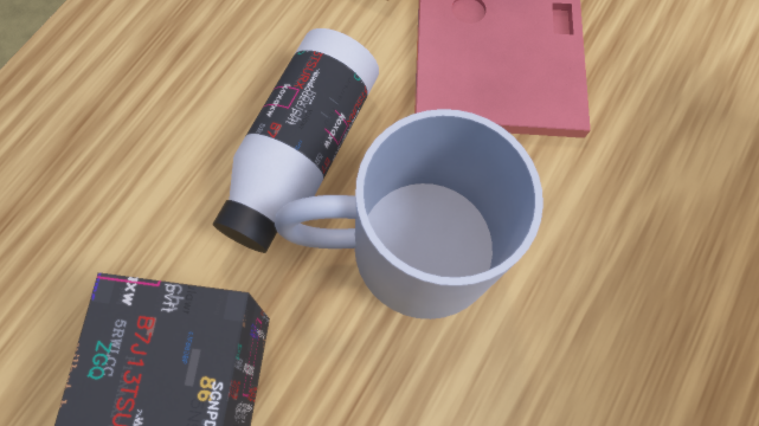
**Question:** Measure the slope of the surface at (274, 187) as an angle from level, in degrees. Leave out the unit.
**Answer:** 33

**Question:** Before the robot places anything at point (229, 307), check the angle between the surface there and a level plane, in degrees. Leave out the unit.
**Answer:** 0

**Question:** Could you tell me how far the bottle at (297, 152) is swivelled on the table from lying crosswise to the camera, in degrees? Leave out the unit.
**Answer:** 65

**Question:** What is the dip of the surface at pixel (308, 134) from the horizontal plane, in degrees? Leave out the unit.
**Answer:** 27

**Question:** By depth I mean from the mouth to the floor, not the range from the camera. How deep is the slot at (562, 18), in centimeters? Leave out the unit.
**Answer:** 0.7

